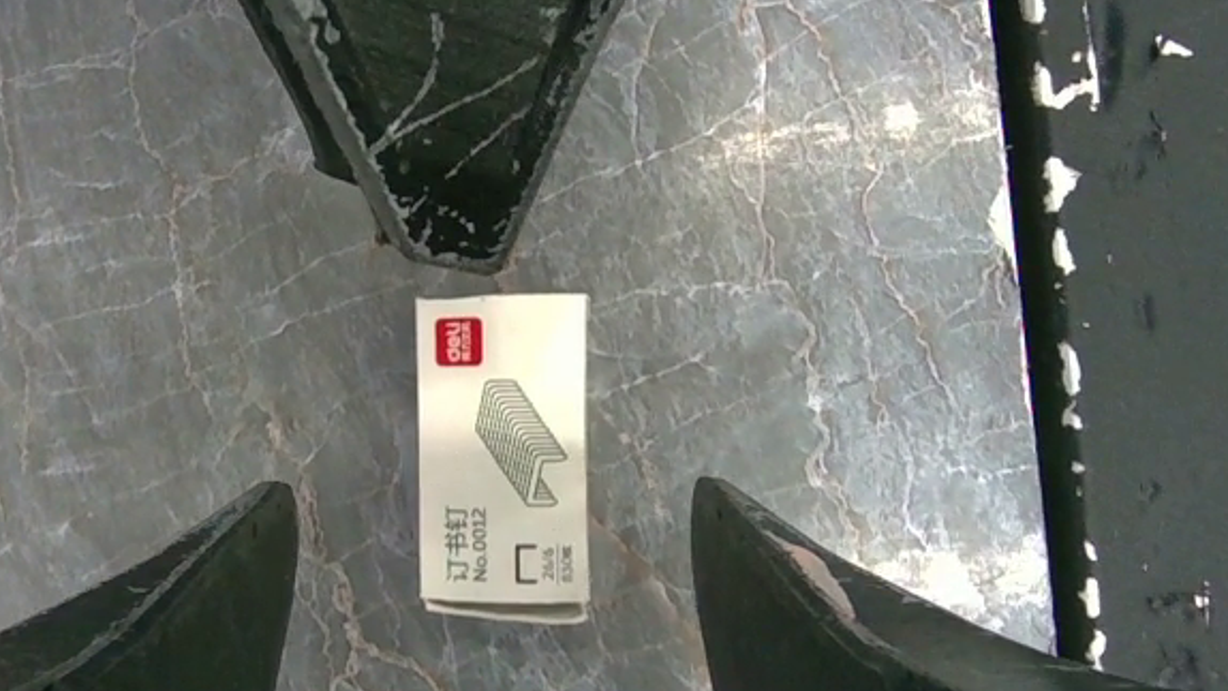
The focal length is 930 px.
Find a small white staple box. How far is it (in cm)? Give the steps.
Position in the image: (503, 343)
Edges: (421, 461), (585, 459)
Size in the image = √((585 − 421)² + (461 − 459)²) = 164 px
Physical size ≈ 2.9 cm
Depth = focal length × physical size / size in the image = 930 × 2.9 / 164 = 16.4 cm
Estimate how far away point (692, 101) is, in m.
0.170
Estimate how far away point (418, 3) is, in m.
0.081
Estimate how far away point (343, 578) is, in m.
0.184
